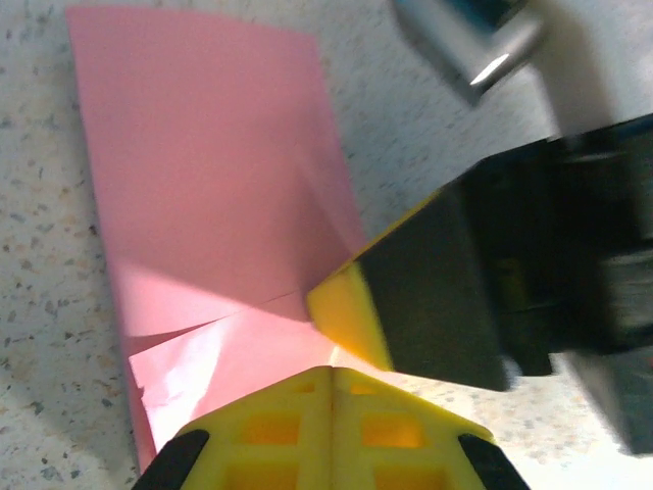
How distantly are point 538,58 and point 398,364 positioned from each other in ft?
0.32

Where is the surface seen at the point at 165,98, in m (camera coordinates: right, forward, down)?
(-0.059, 0.145, -0.054)

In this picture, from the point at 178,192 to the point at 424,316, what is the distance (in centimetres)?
9.3

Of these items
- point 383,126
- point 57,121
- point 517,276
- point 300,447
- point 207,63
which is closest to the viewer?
point 300,447

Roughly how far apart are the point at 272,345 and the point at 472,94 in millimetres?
105

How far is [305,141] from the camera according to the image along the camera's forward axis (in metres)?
0.17

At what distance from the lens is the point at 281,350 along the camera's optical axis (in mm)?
142

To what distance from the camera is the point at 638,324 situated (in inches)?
2.98

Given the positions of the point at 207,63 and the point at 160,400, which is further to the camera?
the point at 207,63

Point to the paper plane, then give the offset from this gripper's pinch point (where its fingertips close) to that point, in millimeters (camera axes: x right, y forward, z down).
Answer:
(205,184), offset (-45, 51, -56)

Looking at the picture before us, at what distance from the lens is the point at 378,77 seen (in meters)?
0.19

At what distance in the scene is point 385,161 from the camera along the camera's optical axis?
0.18 meters

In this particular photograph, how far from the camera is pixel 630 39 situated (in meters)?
0.32

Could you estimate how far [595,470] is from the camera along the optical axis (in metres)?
0.19

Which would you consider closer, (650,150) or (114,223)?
(650,150)

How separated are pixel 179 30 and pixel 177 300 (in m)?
0.10

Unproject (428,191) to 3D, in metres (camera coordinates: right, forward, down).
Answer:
(0.048, 0.189, -0.025)

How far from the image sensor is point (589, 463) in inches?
7.54
